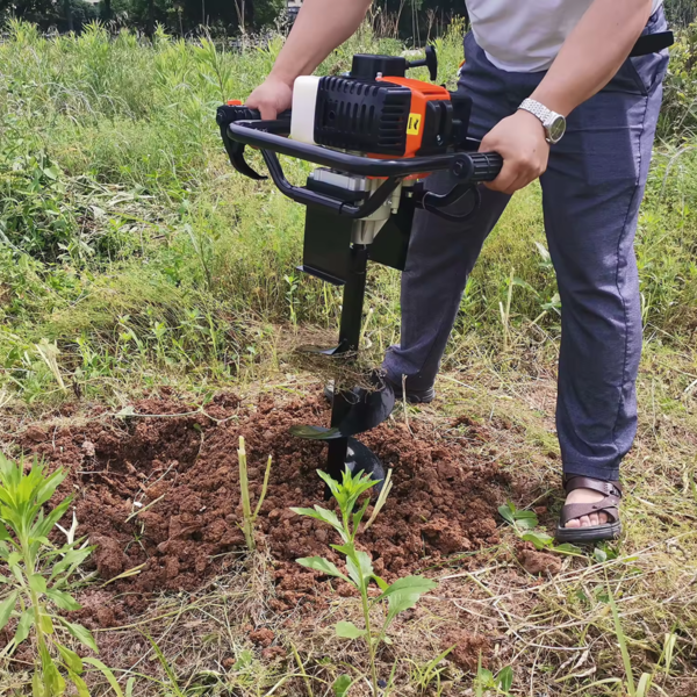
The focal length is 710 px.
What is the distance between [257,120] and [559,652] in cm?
122

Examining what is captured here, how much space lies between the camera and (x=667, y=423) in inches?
85.4

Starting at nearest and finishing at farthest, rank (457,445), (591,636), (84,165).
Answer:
1. (591,636)
2. (457,445)
3. (84,165)

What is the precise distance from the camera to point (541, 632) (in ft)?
4.64

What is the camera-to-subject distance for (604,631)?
1.40 m

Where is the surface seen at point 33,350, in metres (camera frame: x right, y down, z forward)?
(-1.02, 0.01, 2.30)

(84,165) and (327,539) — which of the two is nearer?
(327,539)

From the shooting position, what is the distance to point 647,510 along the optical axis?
5.88ft

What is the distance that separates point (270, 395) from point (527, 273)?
4.00 feet

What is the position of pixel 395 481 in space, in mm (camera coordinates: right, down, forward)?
(120, 339, 1809)

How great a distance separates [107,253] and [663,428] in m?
2.28

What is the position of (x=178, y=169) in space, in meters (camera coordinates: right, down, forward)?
(-0.85, -0.89, 3.53)

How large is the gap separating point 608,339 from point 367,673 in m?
0.91

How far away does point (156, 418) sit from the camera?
78.2 inches

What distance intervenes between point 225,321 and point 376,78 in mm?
1368

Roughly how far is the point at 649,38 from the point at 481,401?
1.11m

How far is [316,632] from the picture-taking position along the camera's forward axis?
1.36 meters

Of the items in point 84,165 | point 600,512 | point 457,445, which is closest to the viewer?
point 600,512

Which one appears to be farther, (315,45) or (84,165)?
(84,165)

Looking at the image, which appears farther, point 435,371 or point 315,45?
point 435,371

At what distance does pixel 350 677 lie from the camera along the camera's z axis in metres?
1.24

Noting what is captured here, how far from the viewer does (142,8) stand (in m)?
13.9

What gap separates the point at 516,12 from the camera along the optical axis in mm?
1526
